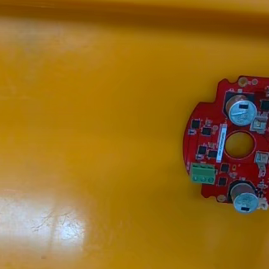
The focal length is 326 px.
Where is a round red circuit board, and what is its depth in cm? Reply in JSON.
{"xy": [248, 141], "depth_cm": 21.8}
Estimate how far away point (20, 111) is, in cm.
21.6
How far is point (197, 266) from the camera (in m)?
0.268
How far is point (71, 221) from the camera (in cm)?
25.1
